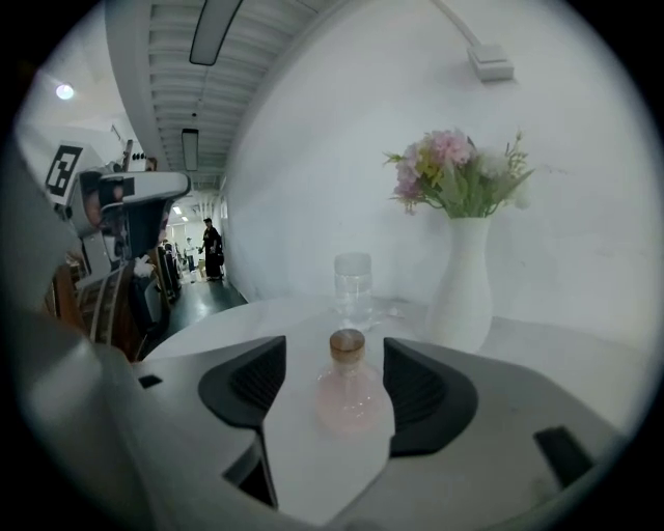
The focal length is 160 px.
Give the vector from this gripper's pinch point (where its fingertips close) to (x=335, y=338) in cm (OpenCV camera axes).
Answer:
(1.0, 1.0, 1.8)

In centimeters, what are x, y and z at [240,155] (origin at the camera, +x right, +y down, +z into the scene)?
(-109.3, -128.6, 147.9)

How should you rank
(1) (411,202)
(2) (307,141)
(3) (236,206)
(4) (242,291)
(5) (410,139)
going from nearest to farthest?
(1) (411,202), (5) (410,139), (2) (307,141), (3) (236,206), (4) (242,291)

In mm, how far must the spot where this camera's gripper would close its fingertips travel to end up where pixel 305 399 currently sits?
148

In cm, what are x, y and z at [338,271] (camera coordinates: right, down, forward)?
(1.1, 1.4, 28.0)

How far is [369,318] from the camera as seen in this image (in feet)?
1.03

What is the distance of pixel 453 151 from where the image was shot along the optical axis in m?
0.11

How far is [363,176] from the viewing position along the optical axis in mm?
440

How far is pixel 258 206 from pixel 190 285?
376.3 cm

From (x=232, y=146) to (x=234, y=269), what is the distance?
6.597 feet

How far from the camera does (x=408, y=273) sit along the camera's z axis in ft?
1.29

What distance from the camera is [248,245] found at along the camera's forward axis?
1524 millimetres

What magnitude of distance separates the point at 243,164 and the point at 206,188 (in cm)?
296.0

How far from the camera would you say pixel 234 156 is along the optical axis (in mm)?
1703

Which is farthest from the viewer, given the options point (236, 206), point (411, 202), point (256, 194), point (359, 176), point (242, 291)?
point (242, 291)

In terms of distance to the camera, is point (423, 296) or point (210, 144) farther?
point (210, 144)

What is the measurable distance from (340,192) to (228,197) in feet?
8.22

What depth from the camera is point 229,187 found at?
6.714 feet

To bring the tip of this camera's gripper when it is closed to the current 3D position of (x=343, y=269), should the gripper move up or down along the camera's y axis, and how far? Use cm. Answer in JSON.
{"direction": "up", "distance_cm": 4.3}

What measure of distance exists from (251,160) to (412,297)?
5.263 feet

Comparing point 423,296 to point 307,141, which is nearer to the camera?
point 423,296

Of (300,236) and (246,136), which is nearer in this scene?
(300,236)

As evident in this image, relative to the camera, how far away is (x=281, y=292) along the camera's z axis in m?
1.05

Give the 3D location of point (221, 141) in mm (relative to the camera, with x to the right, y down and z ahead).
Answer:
(-1816, -1999, 1851)

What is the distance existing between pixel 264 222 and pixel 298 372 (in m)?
1.10

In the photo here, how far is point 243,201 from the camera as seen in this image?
4.908ft

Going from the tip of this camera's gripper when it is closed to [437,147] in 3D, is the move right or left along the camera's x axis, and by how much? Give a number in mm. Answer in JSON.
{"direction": "right", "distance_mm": 120}
